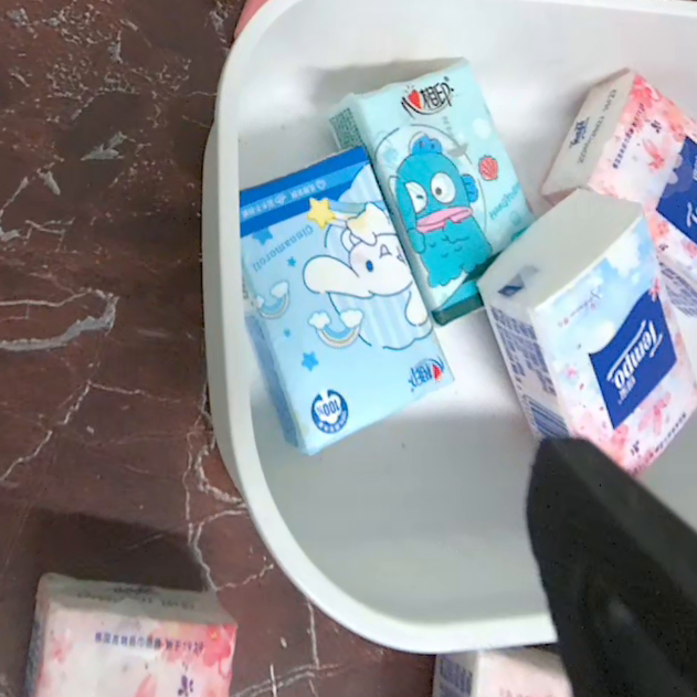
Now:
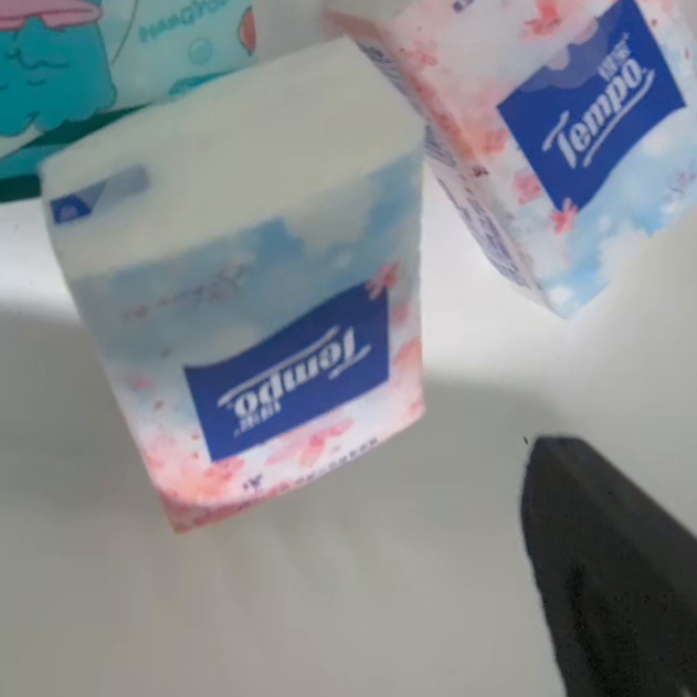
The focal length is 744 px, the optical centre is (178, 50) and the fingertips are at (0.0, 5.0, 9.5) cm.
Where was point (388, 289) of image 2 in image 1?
[658, 295]
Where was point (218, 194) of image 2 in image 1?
[575, 256]
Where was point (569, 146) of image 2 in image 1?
out of view
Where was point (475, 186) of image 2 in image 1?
[664, 256]
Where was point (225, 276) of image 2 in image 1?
[594, 293]
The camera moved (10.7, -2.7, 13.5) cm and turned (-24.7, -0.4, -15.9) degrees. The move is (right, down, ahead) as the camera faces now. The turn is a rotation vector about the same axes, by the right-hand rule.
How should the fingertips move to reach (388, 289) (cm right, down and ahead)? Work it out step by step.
Same point in image 1: (658, 295)
Lens distortion: small
Corrected for the turn = (658, 295) rotated by (24.7, 0.4, 15.9) degrees = (591, 83)
Disparity in y = 83 - 289 = -206 px
Pixels from centre = 83 - 50 = 33 px
Depth = (focal length * move down - pixels from centre * move ahead) / disparity = (744 * (-2.7) - 33 * 13.5) / (-206) = (-2008.8 - 445.5) / (-206) = -2454.3 / (-206) = 11.9 cm
Right of the camera ≈ 3.4 cm
Down from the camera ≈ 3.6 cm
Offset = (right, down, depth) - fingertips = (3.4, 3.6, 11.9) - (0.0, 5.0, 9.5) = (3.4, -1.4, 2.4) cm
Would the fingertips close on that exact spot? no
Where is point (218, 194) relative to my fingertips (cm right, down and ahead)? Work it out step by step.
Same point in image 1: (575, 256)
Lens distortion: small
Corrected for the turn = (575, 256) rotated by (24.7, 0.4, 15.9) degrees = (536, 30)
Disparity in x = 536 - 218 = 318 px
Pixels from centre = 536 - 178 = 358 px
Depth = (focal length * move right - pixels from centre * move ahead) / disparity = (744 * 10.7 - 358 * 13.5) / 318 = (7960.8 - 4833) / 318 = 3127.8 / 318 = 9.8 cm
Right of the camera = (x - centre x) * depth / focal length = (218 - 178) * 9.8 / 744 = 0.5 cm
Down from the camera = (y - centre y) * depth / focal length = (194 - 50) * 9.8 / 744 = 1.9 cm
Offset = (right, down, depth) - fingertips = (0.5, 1.9, 9.8) - (0.0, 5.0, 9.5) = (0.5, -3.1, 0.3) cm
Would the fingertips close on that exact spot? no
